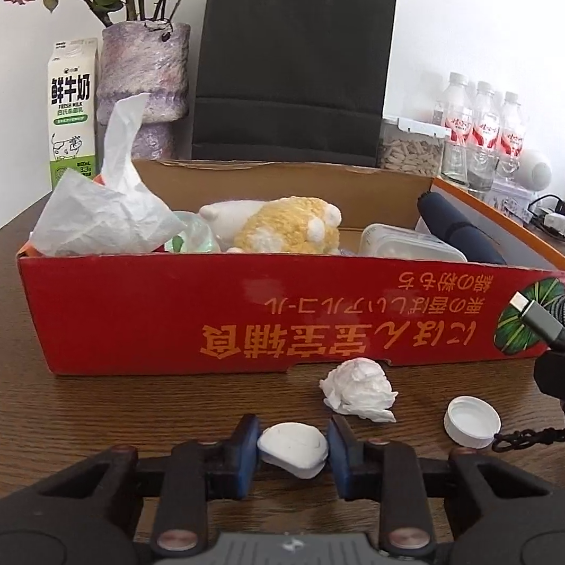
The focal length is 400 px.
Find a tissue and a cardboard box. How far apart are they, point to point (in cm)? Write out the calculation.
Tissue: at (358, 387), depth ≈ 18.5 cm
Cardboard box: at (160, 312), depth ≈ 17.7 cm
Offset across the image ≈ 9.8 cm
Depth offset = 18.5 − 17.7 = 0.8 cm
Distance = √(offset across the image² + depth offset²) = √(9.8² + 0.8²) = 9.8 cm
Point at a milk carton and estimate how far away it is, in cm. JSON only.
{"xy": [72, 63], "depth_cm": 40.2}
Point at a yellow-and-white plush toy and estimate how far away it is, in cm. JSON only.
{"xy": [290, 224], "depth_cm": 23.4}
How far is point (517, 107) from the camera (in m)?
0.564
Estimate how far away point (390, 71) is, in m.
0.550
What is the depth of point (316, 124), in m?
0.494
